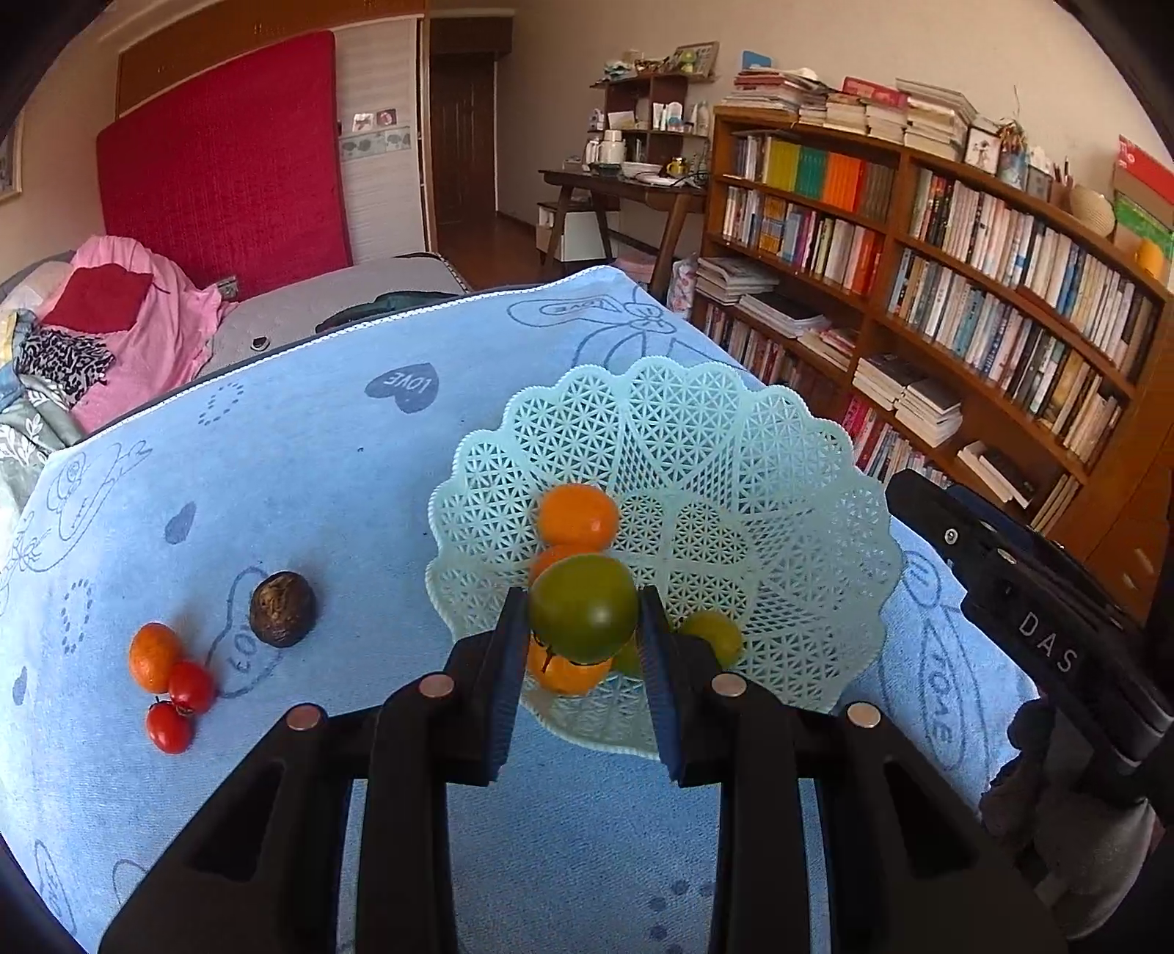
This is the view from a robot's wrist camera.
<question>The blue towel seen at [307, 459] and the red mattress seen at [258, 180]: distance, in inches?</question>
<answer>114.1 in</answer>
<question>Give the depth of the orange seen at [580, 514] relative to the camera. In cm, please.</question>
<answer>22.1 cm</answer>
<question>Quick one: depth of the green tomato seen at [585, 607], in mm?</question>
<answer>109 mm</answer>
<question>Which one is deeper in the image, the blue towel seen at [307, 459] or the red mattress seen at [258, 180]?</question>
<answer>the red mattress</answer>
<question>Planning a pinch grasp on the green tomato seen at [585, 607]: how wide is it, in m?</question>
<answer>0.028 m</answer>
